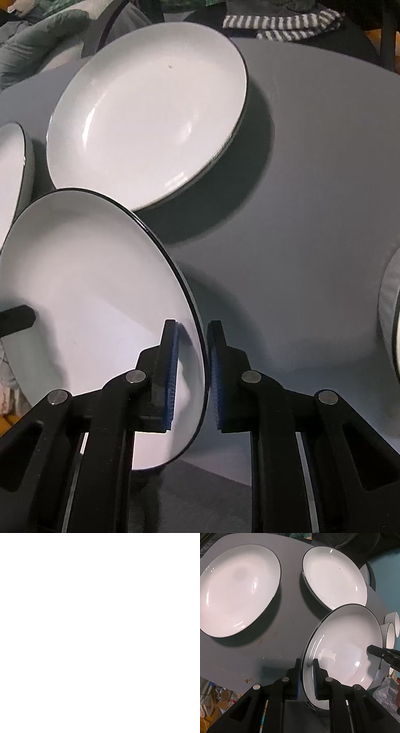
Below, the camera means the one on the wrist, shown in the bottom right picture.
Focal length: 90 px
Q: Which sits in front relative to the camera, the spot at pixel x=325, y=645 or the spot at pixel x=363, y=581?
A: the spot at pixel x=325, y=645
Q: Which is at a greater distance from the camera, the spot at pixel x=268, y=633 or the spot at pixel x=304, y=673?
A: the spot at pixel x=268, y=633
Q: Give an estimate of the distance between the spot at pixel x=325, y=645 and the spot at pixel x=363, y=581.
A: 18.6 cm
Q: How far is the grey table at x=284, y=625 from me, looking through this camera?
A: 15.9 cm
